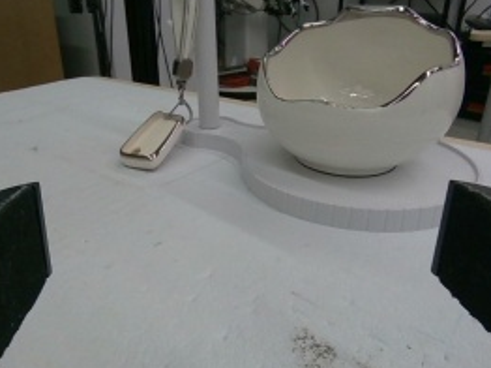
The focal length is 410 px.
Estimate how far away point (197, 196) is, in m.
0.293
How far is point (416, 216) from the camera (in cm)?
24.0
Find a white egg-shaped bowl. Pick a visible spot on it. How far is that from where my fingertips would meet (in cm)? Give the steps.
Where the fingertips would meet: at (228, 205), depth: about 11.2 cm
White egg-shaped bowl: at (360, 77), depth: about 32.5 cm
Ahead = object depth - fingertip depth = 32.5 - 11.2 = 21.3 cm
Right of the fingertips: about 12.3 cm
Down from the fingertips: about -9.0 cm
Distance = sqrt(ahead^2 + right^2 + down^2) = sqrt(21.3^2 + 12.3^2 + (-9.0)^2) = 26.2 cm
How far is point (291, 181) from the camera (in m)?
0.280
